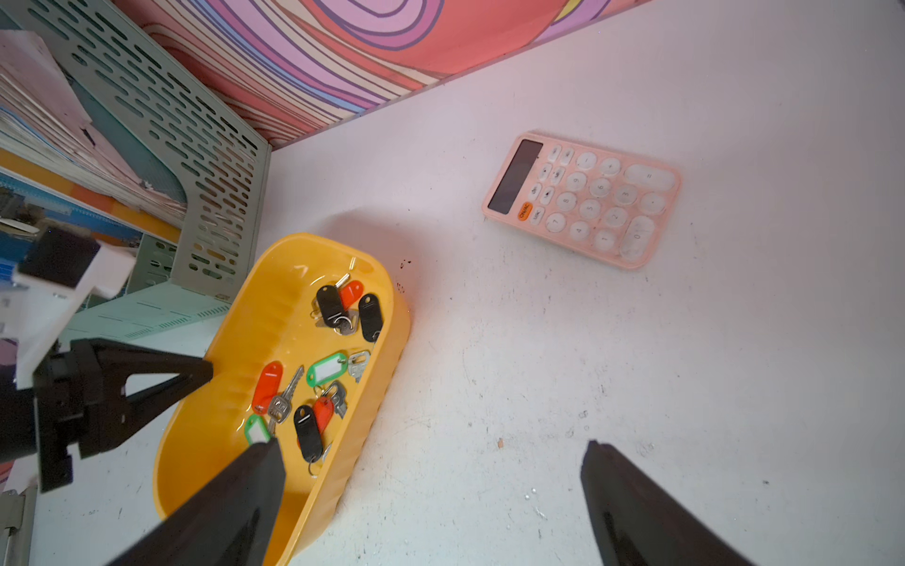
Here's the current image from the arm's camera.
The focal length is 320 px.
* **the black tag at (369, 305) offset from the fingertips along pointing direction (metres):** 0.218
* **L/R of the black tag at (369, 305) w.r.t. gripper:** left
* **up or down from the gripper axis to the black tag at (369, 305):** down
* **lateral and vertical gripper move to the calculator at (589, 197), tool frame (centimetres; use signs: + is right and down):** 12.5, -2.9
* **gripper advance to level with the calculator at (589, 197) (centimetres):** 20.4
